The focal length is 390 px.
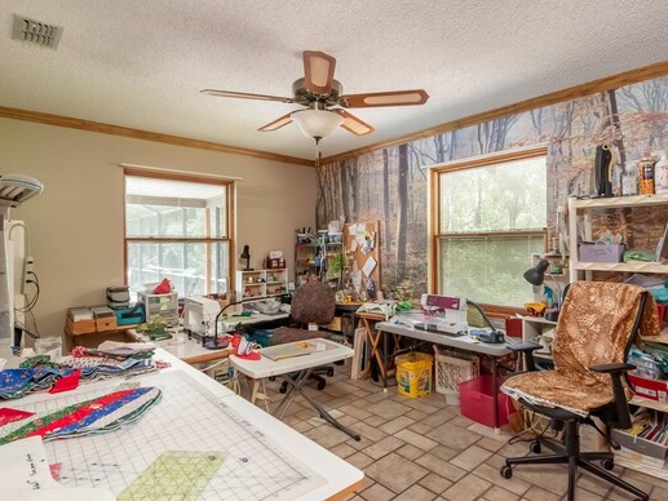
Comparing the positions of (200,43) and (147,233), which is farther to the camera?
(147,233)

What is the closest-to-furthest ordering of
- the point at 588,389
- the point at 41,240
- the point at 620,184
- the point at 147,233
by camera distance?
the point at 588,389 < the point at 620,184 < the point at 41,240 < the point at 147,233

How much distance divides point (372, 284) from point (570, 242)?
2.40 meters

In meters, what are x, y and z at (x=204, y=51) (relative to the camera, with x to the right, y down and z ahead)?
(-0.81, -1.25, 2.45)

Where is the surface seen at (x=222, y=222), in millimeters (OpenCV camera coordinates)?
(-1393, -350, 4922)

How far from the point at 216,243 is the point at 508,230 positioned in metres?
3.31

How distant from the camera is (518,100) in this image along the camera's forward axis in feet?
10.9

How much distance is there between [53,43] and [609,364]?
3.61 m

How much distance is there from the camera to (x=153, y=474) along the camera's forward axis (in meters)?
0.95

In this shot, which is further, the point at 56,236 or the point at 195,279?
the point at 195,279

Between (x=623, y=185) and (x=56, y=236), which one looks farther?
(x=56, y=236)

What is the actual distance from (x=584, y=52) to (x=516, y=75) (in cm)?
45

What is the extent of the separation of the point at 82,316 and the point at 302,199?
3002 millimetres

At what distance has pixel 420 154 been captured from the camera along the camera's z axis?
4287mm

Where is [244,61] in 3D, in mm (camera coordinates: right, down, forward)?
(-588, -1251, 2574)

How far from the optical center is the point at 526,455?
2.55 metres

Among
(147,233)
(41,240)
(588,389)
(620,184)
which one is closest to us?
(588,389)

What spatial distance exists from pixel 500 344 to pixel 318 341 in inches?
54.7

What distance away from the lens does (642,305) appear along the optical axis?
211cm

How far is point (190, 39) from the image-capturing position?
232 centimetres

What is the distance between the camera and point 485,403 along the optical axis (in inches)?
118

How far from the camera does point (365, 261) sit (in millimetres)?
4890

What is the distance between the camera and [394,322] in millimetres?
3696
